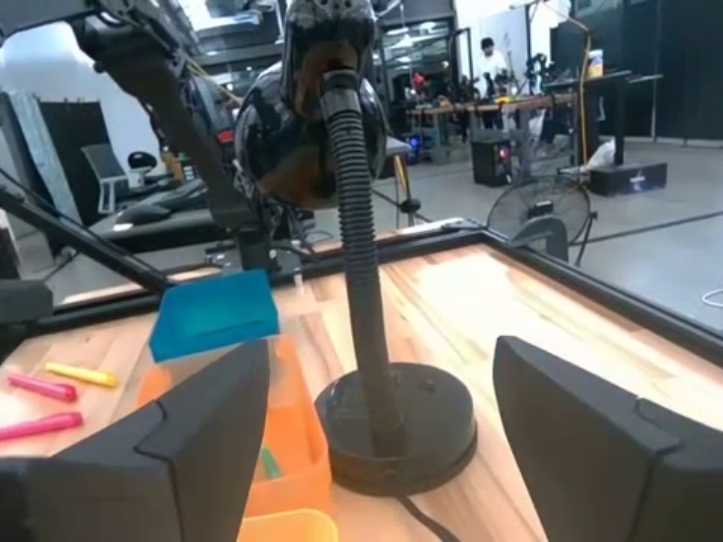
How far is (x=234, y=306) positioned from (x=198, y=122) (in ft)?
0.762

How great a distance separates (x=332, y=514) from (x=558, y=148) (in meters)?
5.120

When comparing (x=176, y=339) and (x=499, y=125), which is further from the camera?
(x=499, y=125)

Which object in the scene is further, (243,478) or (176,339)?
(176,339)

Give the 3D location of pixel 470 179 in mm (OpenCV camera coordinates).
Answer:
(1103, -927, 5037)

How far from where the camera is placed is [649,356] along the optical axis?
17.84 inches

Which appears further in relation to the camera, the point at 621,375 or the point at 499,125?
the point at 499,125

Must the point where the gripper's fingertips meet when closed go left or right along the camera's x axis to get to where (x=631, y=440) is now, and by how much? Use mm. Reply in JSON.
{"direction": "right", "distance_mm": 30}

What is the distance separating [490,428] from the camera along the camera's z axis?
38.3 centimetres

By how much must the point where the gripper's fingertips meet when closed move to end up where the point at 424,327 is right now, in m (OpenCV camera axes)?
(0.066, 0.045, 0.456)

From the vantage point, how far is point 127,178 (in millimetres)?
5423

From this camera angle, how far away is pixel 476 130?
4.881 meters

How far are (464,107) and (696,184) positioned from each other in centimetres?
208.3

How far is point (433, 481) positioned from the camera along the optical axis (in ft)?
1.079

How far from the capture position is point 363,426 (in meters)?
0.359

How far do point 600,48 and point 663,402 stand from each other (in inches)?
191.71

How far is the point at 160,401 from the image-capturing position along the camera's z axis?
7.1 centimetres

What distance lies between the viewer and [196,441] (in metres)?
0.063

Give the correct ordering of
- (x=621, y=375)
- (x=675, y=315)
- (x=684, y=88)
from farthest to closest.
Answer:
(x=684, y=88)
(x=675, y=315)
(x=621, y=375)

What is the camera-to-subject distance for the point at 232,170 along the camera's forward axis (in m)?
0.655

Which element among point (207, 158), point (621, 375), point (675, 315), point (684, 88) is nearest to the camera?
point (621, 375)

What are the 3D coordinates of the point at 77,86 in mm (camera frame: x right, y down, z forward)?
(-2806, -1823, 4668)

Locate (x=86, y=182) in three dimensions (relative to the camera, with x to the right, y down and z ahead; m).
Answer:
(-3.020, -0.968, 5.197)

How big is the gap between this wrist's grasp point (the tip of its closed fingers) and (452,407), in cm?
27.9

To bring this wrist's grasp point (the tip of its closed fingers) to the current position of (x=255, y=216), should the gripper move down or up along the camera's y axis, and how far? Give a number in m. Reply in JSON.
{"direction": "up", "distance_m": 0.099}

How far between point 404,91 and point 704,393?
199.29 inches
